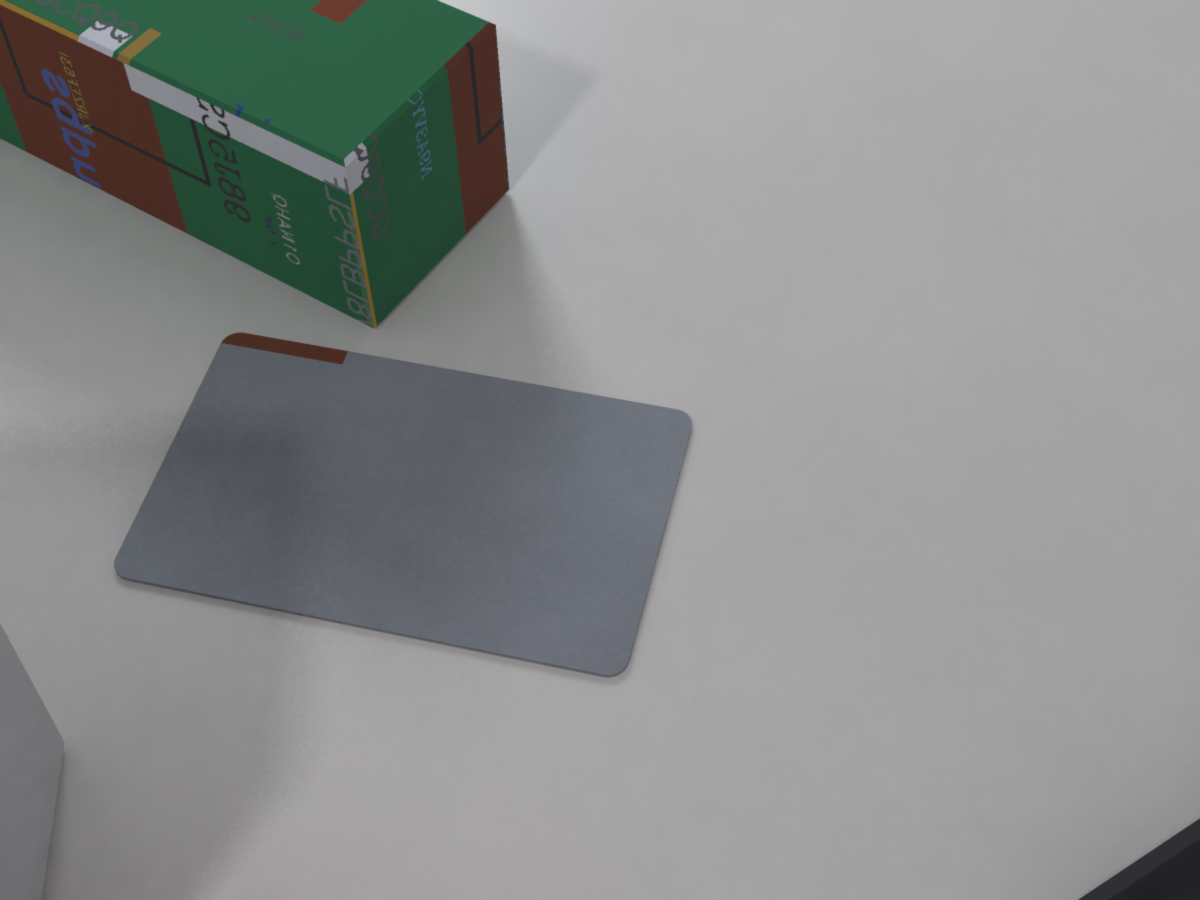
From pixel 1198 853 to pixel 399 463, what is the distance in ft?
0.458

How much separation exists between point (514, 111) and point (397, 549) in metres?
0.107

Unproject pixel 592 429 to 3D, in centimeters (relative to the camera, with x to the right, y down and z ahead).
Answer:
(-0.1, -0.4, 30.4)

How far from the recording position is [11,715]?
24.5cm

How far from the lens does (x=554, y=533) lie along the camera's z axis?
0.291 meters

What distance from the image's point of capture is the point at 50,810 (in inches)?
10.24

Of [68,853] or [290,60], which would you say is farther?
[290,60]

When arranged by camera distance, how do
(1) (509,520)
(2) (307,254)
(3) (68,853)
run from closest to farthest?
(3) (68,853)
(1) (509,520)
(2) (307,254)

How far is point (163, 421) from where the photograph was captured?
0.308 m

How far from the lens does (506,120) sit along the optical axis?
353 mm

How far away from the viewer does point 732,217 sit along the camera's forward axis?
0.335 metres

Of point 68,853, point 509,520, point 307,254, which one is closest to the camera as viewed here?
point 68,853

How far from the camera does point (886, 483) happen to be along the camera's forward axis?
0.297m

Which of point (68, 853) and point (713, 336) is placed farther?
point (713, 336)

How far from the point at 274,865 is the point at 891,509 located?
0.114 meters

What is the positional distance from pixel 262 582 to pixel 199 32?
9.7 cm

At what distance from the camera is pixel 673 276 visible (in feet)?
1.070

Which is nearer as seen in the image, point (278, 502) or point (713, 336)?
point (278, 502)

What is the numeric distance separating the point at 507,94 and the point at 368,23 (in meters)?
0.054

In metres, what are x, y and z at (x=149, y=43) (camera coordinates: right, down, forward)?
(-0.078, -0.070, 0.306)

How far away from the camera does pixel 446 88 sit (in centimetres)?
30.4

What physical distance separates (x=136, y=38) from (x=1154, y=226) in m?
0.188

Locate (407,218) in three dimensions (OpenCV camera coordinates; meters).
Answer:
(-0.034, -0.041, 0.312)
